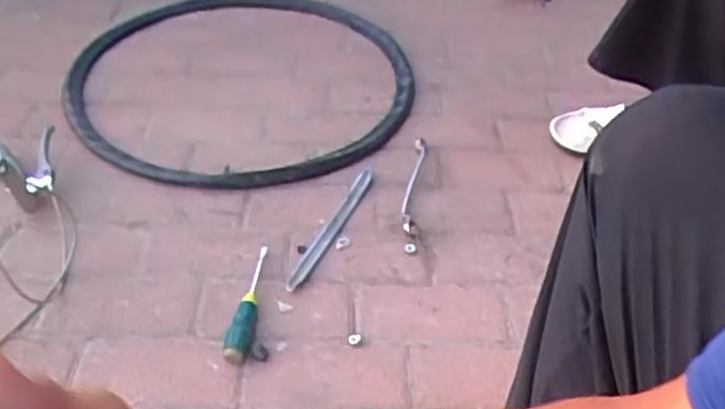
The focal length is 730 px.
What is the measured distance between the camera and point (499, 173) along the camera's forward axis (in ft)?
3.752

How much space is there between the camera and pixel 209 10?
1259 millimetres

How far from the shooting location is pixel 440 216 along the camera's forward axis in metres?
1.070

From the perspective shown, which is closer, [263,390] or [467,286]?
[263,390]

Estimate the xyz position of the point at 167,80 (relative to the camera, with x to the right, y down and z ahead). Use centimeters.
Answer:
(-33.5, -21.3, 125.0)

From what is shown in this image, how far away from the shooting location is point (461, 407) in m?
0.847

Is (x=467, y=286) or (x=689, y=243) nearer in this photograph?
(x=689, y=243)

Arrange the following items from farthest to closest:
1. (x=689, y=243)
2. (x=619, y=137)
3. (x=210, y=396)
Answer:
(x=210, y=396)
(x=619, y=137)
(x=689, y=243)

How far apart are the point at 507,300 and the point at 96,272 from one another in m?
0.548

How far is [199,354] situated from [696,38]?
0.792 metres

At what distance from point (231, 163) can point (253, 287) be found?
9.68 inches

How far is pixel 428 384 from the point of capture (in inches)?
33.84

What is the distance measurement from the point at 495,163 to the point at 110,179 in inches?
23.25

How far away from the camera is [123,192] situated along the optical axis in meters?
1.073

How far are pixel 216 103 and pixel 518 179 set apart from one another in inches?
21.00

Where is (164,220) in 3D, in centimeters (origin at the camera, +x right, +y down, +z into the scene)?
(-28.9, 2.3, 105.9)

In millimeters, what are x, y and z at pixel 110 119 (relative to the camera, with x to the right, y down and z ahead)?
(-414, -140, 1194)

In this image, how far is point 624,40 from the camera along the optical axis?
3.396 feet

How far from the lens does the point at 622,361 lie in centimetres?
45.3

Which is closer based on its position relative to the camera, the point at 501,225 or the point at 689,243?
the point at 689,243

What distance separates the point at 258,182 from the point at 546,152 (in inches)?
17.95

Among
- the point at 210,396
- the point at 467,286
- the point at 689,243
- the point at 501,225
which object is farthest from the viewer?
the point at 501,225

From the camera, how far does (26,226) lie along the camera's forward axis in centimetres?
103.4
